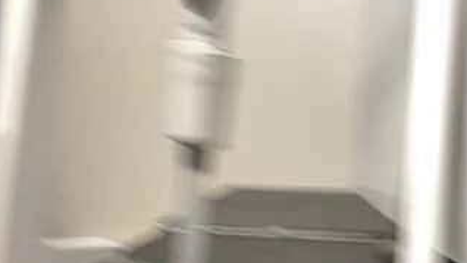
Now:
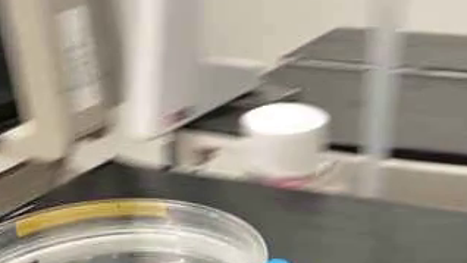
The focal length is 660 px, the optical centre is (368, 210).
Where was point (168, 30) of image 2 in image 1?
[9, 227]
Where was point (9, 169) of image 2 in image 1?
out of view
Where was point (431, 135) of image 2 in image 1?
out of view
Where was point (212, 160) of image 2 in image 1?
out of view
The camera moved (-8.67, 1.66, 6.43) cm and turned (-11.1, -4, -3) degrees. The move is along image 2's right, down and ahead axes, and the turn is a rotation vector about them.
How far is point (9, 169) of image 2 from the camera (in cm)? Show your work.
Match in image 1: out of view, so can't triangulate
Estimated depth ≈ 38.9 cm
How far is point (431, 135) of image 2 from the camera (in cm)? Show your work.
Match in image 1: out of view, so can't triangulate
Estimated depth ≈ 42.6 cm
